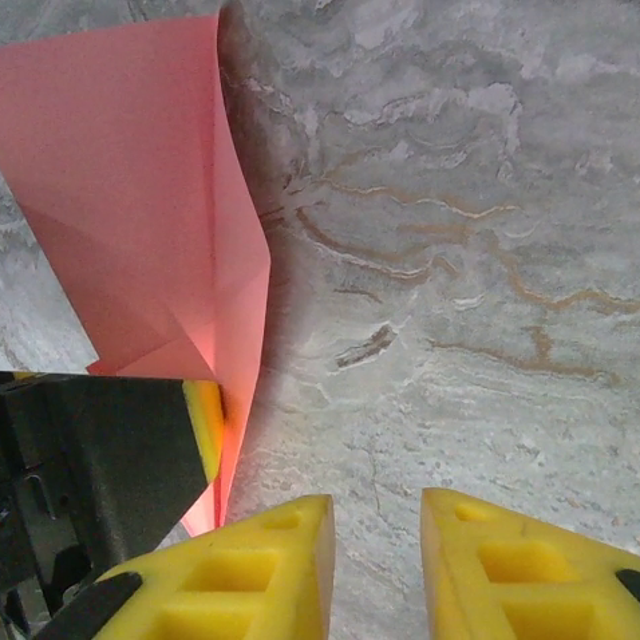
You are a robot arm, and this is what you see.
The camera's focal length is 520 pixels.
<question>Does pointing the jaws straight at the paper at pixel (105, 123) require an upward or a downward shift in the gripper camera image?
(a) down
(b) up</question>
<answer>b</answer>
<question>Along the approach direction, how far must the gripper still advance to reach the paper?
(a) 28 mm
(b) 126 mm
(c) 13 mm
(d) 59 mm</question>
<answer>b</answer>
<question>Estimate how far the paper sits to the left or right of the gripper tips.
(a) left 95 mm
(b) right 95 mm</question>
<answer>a</answer>
